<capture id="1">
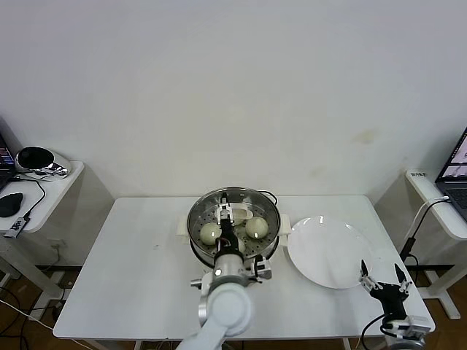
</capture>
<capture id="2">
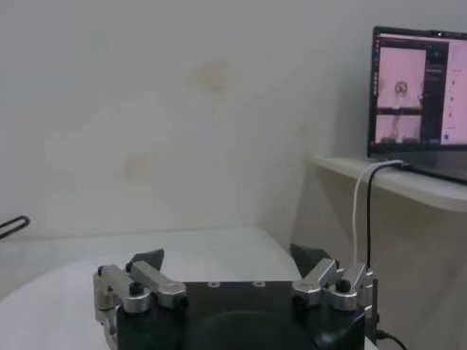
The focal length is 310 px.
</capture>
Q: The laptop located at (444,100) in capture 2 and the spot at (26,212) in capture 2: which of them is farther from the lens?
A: the laptop located at (444,100) in capture 2
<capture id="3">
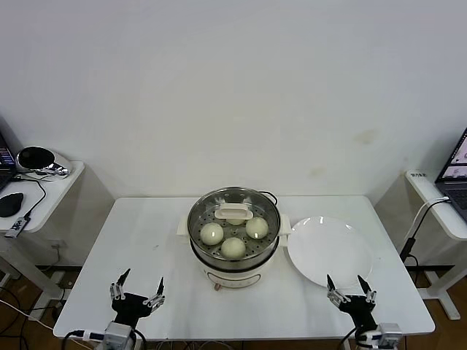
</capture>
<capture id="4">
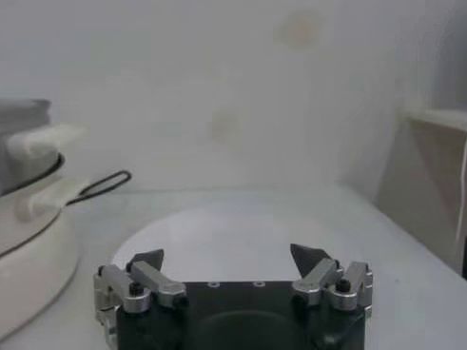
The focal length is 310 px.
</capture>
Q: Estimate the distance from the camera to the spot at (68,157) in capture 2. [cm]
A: ~59.2 cm
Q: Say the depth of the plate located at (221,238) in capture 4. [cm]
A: ~48.0 cm
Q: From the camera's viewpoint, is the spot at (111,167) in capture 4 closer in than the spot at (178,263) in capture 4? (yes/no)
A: no
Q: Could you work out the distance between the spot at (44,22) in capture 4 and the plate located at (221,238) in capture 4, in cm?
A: ~51.7 cm
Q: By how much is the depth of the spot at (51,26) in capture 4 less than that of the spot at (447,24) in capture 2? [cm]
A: 22.1 cm
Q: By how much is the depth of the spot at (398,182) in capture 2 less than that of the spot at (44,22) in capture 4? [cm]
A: 7.8 cm
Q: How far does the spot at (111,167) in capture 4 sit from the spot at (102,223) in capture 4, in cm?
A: ~15.6 cm
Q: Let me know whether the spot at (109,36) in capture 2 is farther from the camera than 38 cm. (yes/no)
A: yes
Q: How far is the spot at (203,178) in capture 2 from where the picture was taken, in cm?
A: ~68.3 cm
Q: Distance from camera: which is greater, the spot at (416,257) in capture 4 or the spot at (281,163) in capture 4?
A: the spot at (281,163) in capture 4
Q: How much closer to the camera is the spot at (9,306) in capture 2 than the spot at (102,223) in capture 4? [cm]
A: 18.7 cm
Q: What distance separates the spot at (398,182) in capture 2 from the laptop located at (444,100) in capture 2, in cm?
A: ~36.3 cm
